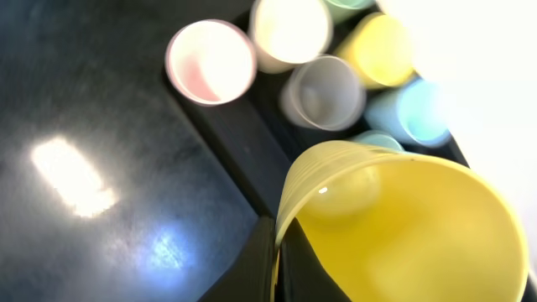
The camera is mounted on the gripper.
To line the pink cup near x=211, y=67 up vertically with the yellow cup near x=375, y=49 in the picture, must the pink cup near x=211, y=67 slide to the left?
Answer:
no
A curtain drawn across the picture starting from the left side would cover which first, the pink cup near x=211, y=67 or the yellow cup near x=375, y=49?
Answer:
the pink cup
